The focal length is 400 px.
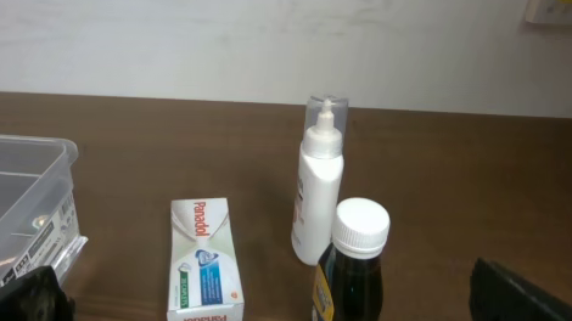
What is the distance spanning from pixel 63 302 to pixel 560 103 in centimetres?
72.7

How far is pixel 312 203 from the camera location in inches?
11.88

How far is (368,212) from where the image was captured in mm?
225

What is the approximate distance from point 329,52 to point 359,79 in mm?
64

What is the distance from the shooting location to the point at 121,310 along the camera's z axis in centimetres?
28.4

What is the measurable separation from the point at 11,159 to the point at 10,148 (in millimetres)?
10

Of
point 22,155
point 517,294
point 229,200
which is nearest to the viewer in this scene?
point 517,294

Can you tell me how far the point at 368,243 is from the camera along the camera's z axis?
0.214 m

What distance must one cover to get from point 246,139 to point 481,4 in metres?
0.374

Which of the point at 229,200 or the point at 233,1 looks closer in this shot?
the point at 229,200

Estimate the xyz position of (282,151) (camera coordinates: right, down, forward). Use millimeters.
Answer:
(-5, -12, 501)

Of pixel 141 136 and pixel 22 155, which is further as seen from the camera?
pixel 141 136

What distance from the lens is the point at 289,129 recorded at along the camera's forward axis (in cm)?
55.3

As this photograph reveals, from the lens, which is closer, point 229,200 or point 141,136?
point 229,200

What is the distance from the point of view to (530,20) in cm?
55.6

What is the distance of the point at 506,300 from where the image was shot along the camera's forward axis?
85 millimetres

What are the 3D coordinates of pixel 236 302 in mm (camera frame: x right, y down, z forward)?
(-34, 96, 271)

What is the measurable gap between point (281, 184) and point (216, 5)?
0.291 metres

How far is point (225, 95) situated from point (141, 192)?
26.4 centimetres

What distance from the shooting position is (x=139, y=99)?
2.016ft

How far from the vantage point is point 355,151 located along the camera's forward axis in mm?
514

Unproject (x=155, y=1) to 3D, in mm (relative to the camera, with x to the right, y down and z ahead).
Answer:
(-190, -231, 548)

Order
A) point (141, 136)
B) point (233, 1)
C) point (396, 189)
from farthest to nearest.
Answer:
point (233, 1) > point (141, 136) > point (396, 189)
